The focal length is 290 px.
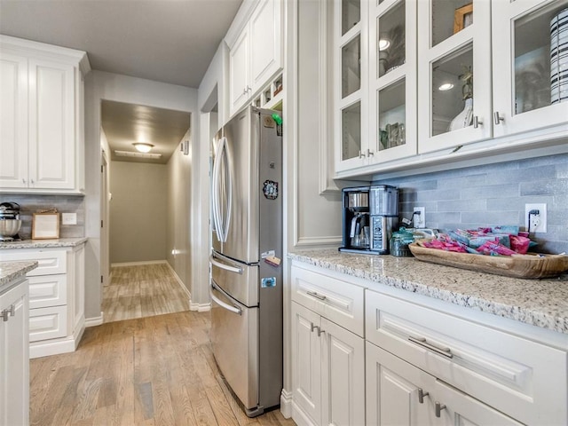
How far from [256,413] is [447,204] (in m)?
1.54

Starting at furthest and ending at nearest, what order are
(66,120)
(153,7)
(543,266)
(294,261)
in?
1. (66,120)
2. (153,7)
3. (294,261)
4. (543,266)

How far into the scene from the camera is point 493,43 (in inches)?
39.8

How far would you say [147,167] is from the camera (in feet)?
22.9

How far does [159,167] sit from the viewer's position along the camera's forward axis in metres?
7.10

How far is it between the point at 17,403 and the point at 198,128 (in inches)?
123

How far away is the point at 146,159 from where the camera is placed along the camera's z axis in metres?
6.61

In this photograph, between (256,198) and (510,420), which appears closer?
(510,420)

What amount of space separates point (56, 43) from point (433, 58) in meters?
3.17

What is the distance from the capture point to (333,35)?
1771 millimetres

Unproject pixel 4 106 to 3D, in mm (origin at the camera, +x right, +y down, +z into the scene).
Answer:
(-2411, -924, 2510)

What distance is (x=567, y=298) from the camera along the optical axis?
0.70 meters

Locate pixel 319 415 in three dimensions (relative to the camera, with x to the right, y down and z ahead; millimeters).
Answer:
(168, 972, 1393)

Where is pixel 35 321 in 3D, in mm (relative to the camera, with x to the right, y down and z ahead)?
(-2066, 906, 2420)

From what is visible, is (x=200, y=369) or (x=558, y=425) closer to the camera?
(x=558, y=425)

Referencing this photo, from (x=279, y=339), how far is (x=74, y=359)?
6.16ft

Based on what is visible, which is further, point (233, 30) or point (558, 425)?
point (233, 30)

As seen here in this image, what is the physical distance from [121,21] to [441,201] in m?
2.71

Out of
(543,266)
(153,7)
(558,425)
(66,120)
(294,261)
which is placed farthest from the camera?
(66,120)

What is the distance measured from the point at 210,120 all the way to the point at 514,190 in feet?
10.7

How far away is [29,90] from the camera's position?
2.58 m

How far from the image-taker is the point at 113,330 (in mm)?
2969

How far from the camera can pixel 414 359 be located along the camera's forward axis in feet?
3.03
